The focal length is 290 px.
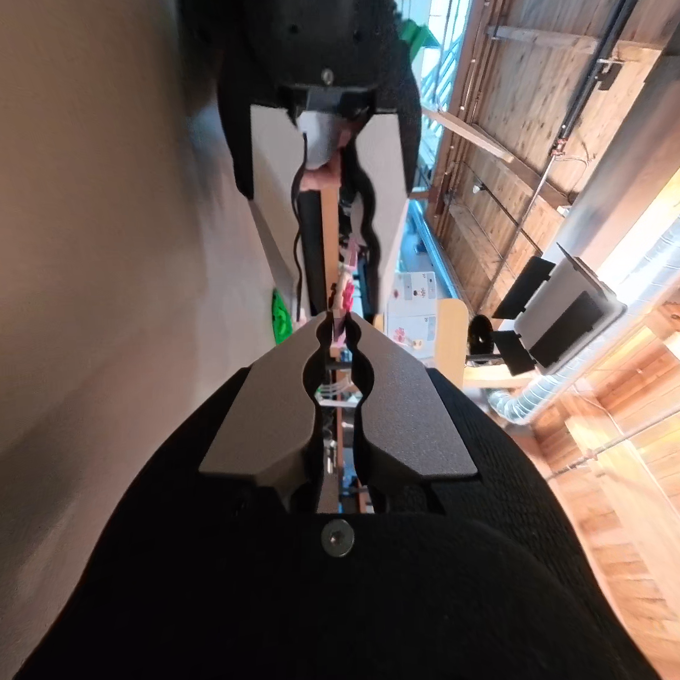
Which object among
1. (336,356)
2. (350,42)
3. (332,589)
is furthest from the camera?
(336,356)

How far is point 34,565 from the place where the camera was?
2.67 inches

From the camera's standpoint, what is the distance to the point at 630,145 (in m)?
1.651

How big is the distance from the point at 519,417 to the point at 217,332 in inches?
143.10

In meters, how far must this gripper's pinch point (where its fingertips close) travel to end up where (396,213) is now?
0.062

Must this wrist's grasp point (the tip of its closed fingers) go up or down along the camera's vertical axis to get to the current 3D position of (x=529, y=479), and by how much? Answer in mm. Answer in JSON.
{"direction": "down", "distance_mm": 44}

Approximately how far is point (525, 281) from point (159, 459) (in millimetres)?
959

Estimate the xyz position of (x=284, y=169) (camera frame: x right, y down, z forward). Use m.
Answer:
(-0.027, -0.083, 0.139)

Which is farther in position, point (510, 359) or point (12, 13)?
point (510, 359)

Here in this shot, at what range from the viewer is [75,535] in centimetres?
7.8

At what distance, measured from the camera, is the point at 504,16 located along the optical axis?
4.133 meters

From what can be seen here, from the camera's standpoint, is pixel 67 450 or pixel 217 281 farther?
pixel 217 281

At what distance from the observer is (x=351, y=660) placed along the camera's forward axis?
38mm

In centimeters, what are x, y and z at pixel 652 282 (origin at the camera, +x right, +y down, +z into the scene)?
(187.4, -34.3, 171.3)

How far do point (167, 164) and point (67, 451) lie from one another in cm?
11.8

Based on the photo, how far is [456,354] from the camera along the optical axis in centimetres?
67.2

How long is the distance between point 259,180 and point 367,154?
0.056 m

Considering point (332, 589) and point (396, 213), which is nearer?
point (332, 589)

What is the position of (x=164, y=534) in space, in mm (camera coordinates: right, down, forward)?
(-33, 37, 54)

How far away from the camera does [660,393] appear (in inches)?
93.69

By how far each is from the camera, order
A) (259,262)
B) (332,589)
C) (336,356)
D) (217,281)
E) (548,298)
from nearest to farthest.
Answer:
(332,589) < (217,281) < (259,262) < (336,356) < (548,298)

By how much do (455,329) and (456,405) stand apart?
0.623 m

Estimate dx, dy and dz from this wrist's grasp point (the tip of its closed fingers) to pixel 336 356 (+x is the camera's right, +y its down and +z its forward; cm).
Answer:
(-0.9, 5.5, 56.8)

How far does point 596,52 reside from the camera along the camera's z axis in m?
2.404

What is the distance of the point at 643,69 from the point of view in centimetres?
238.2

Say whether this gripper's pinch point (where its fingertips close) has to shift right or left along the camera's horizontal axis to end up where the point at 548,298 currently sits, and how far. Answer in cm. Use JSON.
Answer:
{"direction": "right", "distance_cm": 57.8}

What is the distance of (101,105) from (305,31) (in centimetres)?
9.6
